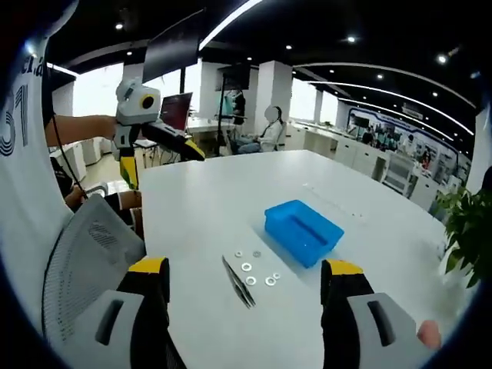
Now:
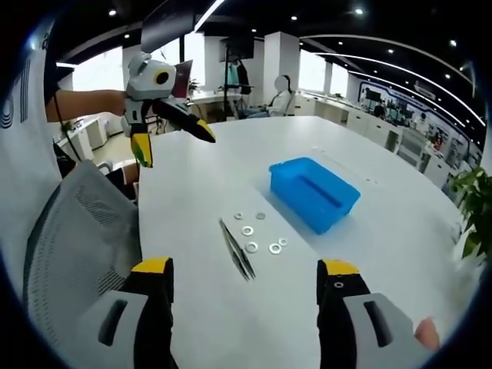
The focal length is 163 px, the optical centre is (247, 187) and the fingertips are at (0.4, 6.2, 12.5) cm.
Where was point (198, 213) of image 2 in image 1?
[202, 250]
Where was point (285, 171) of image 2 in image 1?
[278, 213]
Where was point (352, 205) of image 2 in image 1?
[336, 242]
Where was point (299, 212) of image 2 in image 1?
[290, 250]
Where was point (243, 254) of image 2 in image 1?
[244, 287]
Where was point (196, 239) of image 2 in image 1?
[202, 274]
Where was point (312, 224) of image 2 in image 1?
[301, 259]
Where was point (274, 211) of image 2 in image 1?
[268, 249]
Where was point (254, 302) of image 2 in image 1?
[255, 325]
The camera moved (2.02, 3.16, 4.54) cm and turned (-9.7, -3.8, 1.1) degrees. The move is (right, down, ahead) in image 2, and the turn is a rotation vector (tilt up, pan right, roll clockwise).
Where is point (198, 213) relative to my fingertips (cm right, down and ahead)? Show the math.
In image 1: (202, 250)
Lens distortion: too large to triangulate
Estimated depth: about 29.1 cm
Right of the camera: about -9.1 cm
Down from the camera: about 4.9 cm
From the fingertips = (right, down, depth) - fingertips = (-9.1, 4.9, 29.1) - (0.4, 6.2, 12.5) = (-9.5, -1.3, 16.6) cm
Between the fingers? no
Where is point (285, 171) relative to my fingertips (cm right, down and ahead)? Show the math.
In image 1: (278, 213)
Lens distortion: too large to triangulate
Estimated depth: about 35.9 cm
Right of the camera: about 8.6 cm
Down from the camera: about -3.7 cm
From the fingertips = (right, down, depth) - fingertips = (8.6, -3.7, 35.9) - (0.4, 6.2, 12.5) = (8.2, -9.9, 23.4) cm
Between the fingers? no
